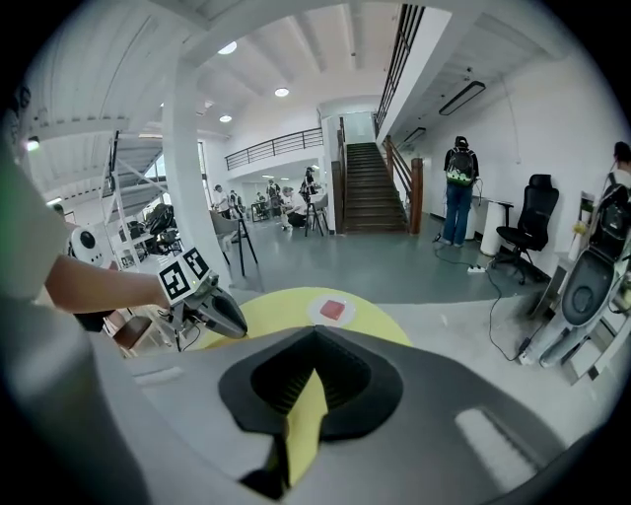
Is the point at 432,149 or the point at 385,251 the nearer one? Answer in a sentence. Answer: Of the point at 432,149 and the point at 385,251, the camera is closer to the point at 385,251.
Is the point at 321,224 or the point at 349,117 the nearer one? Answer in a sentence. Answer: Of the point at 321,224 and the point at 349,117, the camera is closer to the point at 321,224.
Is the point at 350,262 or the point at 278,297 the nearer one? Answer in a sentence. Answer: Of the point at 350,262 and the point at 278,297, the camera is closer to the point at 278,297.
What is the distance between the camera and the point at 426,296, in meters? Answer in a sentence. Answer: From the lens, the point at 426,296 is about 1.00 m away.
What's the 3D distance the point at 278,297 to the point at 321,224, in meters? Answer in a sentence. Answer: As the crow flies, the point at 278,297 to the point at 321,224 is 2.92 m.
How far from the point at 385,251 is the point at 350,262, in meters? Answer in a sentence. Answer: Measured in 3D, the distance from the point at 350,262 to the point at 385,251 is 0.57 m.
